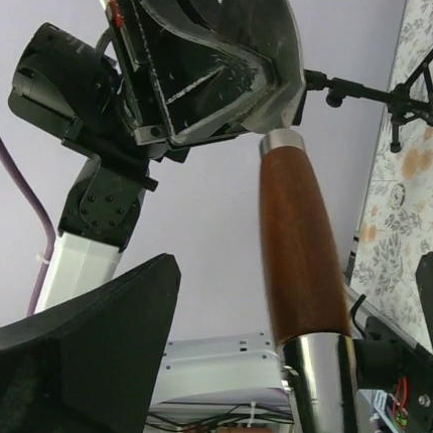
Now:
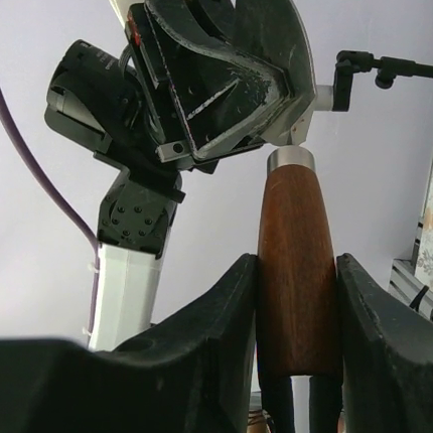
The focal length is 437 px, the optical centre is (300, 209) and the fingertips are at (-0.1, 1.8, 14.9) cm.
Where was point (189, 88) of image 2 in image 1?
[170, 73]
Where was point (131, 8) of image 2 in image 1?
out of view
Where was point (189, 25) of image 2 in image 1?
[174, 11]
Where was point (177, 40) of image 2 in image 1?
[161, 24]
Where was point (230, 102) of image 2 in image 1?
[212, 89]
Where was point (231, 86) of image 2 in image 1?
[214, 72]
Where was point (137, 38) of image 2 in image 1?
[118, 20]
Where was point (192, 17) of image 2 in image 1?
[177, 4]
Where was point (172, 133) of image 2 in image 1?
[149, 117]
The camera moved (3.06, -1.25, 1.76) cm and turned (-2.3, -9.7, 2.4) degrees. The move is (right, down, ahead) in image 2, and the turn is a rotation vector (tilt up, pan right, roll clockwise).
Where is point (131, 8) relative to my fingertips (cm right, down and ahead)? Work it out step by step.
Same point in image 1: out of view, so can't triangulate
Depth by eye ≈ 25.4 cm
Right of the camera = (x - centre x) × depth / focal length = (131 - 300) × 25.4 / 437 = -9.8 cm
Down from the camera = (y - centre y) × depth / focal length = (8 - 209) × 25.4 / 437 = -11.7 cm
From the fingertips = (right, down, depth) - fingertips = (-9.8, -11.7, 25.4) - (-0.1, 1.8, 14.9) = (-9.7, -13.5, 10.5) cm
Between the fingers? no
